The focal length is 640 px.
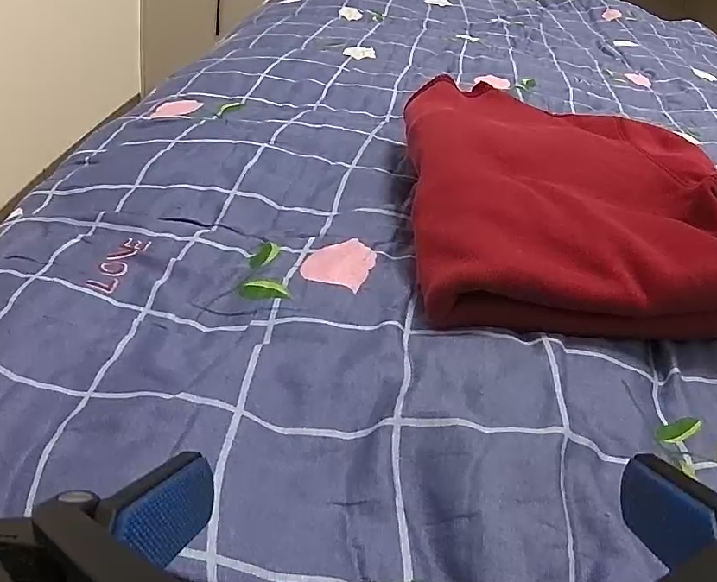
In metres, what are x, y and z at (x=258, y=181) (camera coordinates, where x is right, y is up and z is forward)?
(-0.065, 0.070, 0.408)

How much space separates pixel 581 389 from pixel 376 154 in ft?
0.862

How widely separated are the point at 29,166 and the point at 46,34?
324 mm

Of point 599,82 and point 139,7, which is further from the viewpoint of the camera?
point 139,7

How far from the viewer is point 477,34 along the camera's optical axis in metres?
0.911

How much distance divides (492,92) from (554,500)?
0.351 m

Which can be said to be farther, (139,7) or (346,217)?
(139,7)

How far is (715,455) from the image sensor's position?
24.4 centimetres

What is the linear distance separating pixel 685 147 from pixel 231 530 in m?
0.400

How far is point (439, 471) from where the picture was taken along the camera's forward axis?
0.223 m

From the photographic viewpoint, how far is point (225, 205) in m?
0.385

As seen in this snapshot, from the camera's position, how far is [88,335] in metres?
0.275

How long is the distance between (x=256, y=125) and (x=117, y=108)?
60.34 inches

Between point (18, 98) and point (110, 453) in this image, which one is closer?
point (110, 453)

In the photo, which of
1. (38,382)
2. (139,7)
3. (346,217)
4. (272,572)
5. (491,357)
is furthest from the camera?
(139,7)

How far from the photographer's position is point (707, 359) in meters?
0.305

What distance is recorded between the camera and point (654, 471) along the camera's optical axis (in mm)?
116

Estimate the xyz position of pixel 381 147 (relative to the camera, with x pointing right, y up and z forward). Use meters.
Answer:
(0.017, 0.110, 0.482)

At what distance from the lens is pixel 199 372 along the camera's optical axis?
0.264m

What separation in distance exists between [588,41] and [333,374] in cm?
96.9

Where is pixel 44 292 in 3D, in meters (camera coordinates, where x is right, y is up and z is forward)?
(-0.158, 0.000, 0.294)

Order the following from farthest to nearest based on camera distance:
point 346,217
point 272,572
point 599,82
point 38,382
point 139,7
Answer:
1. point 139,7
2. point 599,82
3. point 346,217
4. point 38,382
5. point 272,572

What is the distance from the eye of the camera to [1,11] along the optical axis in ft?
3.734
